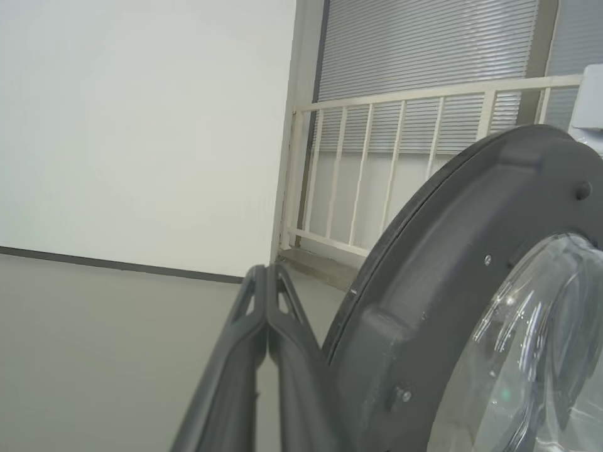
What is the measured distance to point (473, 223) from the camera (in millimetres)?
200

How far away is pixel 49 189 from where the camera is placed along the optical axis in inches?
55.90

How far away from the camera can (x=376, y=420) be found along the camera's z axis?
0.178m

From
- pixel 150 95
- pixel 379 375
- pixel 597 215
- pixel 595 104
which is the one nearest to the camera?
pixel 379 375

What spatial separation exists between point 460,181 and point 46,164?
184.8 centimetres

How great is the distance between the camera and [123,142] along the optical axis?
1.380 m

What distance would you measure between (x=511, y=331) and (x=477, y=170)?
0.114 m

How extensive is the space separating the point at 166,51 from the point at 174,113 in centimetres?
26.5

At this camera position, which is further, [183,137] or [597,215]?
[183,137]

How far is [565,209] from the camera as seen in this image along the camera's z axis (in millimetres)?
247

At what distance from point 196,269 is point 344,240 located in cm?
78.1

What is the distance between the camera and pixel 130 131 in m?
1.370

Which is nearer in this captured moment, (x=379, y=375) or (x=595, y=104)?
(x=379, y=375)

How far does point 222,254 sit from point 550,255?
1.409m

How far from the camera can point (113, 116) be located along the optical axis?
4.439 ft

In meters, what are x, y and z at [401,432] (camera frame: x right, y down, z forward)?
(0.060, 0.126, 0.191)

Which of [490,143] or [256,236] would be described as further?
[256,236]

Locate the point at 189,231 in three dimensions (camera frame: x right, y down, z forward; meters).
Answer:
(-0.562, 0.031, 1.473)

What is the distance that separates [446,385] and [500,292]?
0.236 feet

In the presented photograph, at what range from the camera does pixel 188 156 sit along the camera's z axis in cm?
139.6

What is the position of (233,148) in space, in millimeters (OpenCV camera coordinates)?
(-321, -363, 1400)

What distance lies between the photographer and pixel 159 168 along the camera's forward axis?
1408mm

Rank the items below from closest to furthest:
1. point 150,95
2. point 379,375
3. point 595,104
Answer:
point 379,375 < point 595,104 < point 150,95
